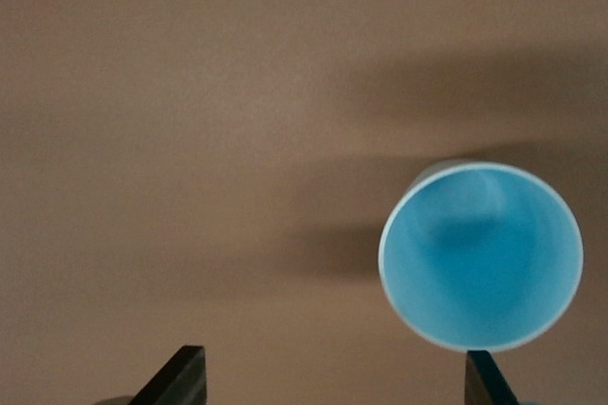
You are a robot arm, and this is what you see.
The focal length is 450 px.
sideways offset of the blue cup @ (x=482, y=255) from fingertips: right by 0.075 m
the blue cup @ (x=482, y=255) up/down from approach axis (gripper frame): up by 0.026 m
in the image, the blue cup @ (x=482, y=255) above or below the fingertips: above
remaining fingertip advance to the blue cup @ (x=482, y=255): 0.081 m
